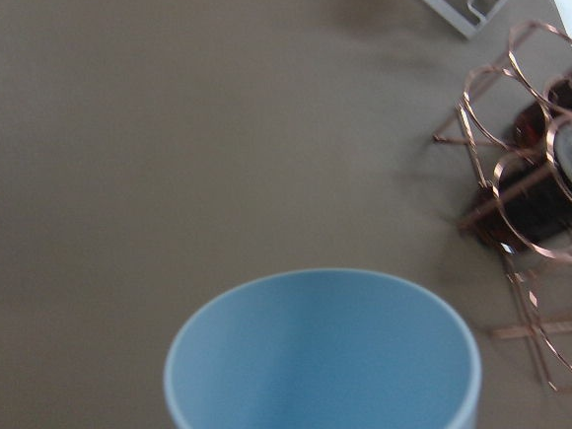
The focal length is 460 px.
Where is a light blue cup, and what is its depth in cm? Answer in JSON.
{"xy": [315, 349], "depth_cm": 17.0}
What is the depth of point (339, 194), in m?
0.397
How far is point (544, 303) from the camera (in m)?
0.431
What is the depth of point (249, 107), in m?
0.392
